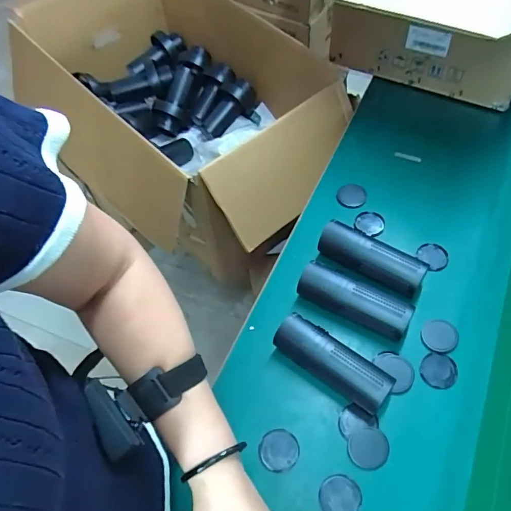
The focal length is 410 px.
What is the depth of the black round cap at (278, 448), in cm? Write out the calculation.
Opposite edges: (278, 428), (278, 473)
Real span ≈ 5.6 cm
Span in pixels = 473 - 428 = 45 px
Distance = focal length · real span / span in pixels = 410 · 5.6 / 45 = 51.0 cm
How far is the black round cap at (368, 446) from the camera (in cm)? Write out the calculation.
Opposite edges: (368, 427), (368, 470)
Real span ≈ 5.5 cm
Span in pixels = 470 - 427 = 43 px
Distance = focal length · real span / span in pixels = 410 · 5.5 / 43 = 52.4 cm
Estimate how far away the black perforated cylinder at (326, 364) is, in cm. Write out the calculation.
Opposite edges: (279, 325), (387, 401)
Real span ≈ 17.6 cm
Span in pixels = √((387 - 279)² + (401 - 325)²) = 132 px
Distance = focal length · real span / span in pixels = 410 · 17.6 / 132 = 54.7 cm
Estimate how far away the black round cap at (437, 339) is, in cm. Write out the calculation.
Opposite edges: (420, 337), (458, 337)
Real span ≈ 5.5 cm
Span in pixels = 458 - 420 = 38 px
Distance = focal length · real span / span in pixels = 410 · 5.5 / 38 = 59.3 cm
